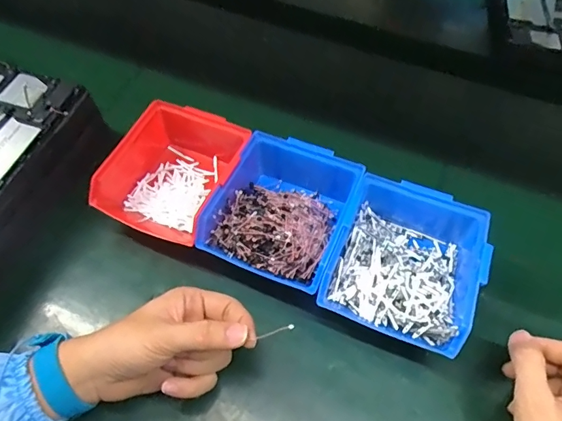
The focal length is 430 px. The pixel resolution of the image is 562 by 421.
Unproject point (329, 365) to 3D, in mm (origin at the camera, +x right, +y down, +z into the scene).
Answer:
(43, 137, 383)

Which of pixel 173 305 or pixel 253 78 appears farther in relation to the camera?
pixel 253 78

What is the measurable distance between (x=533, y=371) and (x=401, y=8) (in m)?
0.88

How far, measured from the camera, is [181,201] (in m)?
0.46

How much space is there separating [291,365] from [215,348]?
9.3cm

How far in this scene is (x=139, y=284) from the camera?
16.77 inches

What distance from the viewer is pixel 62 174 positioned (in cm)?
43.5

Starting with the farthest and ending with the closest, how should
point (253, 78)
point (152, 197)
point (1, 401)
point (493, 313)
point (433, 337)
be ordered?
point (253, 78)
point (152, 197)
point (493, 313)
point (433, 337)
point (1, 401)

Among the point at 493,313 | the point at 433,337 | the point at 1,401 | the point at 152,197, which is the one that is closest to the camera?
the point at 1,401

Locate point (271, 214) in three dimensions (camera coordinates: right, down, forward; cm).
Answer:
(-0.9, 0.4, 42.3)

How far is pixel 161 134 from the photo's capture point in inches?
19.08

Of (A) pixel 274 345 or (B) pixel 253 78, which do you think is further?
(B) pixel 253 78

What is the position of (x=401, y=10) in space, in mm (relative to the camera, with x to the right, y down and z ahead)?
(274, -454, 986)

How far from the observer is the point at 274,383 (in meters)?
0.37

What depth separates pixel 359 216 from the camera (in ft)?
1.43

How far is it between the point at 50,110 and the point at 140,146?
0.09 metres

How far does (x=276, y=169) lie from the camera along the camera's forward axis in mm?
473

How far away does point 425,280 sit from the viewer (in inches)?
14.92

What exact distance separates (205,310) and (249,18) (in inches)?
22.96

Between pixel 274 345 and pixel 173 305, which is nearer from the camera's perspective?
pixel 173 305

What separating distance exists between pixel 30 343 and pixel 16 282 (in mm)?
89

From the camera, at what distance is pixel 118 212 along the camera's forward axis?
1.483ft

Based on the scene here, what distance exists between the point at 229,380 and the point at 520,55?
1.981 ft
